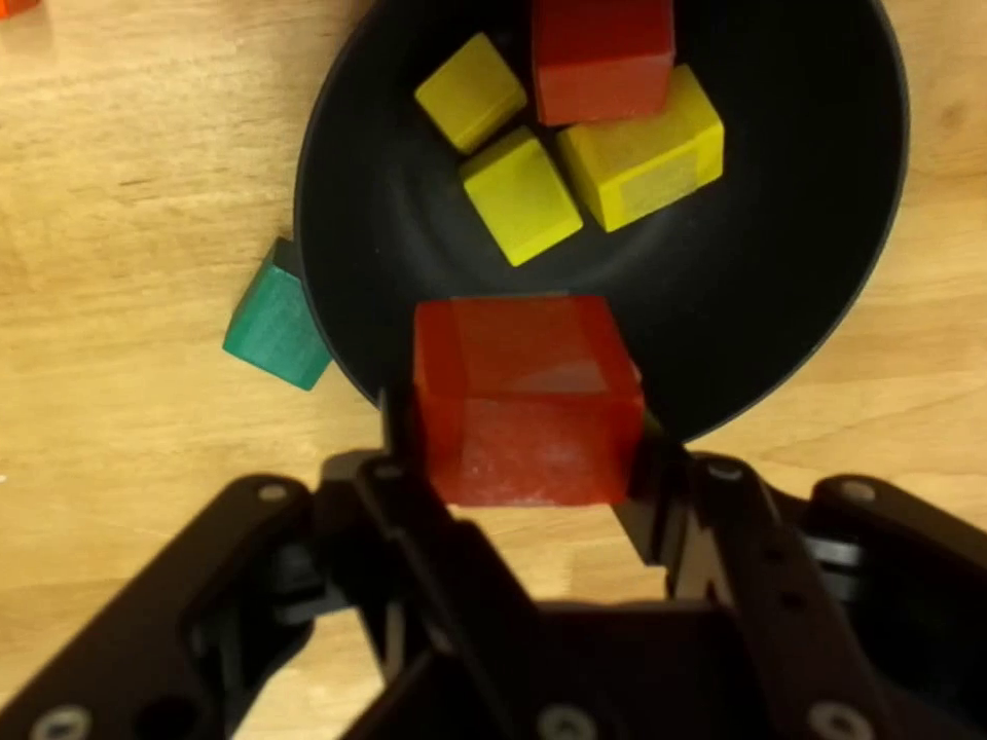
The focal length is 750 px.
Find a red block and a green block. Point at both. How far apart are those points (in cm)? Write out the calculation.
Red block: at (535, 401), depth ≈ 14.0 cm
Green block: at (280, 319), depth ≈ 26.8 cm
Gap across the image ≈ 7.0 cm
Depth gap = 26.8 - 14.0 = 12.8 cm
Total distance = sqrt(gap across the image^2 + depth gap^2) = sqrt(7.0^2 + 12.8^2) = 14.6 cm
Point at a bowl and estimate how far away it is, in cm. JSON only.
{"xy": [803, 246], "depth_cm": 24.0}
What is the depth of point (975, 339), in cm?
31.3
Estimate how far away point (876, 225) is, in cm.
21.7
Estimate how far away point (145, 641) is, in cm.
8.6
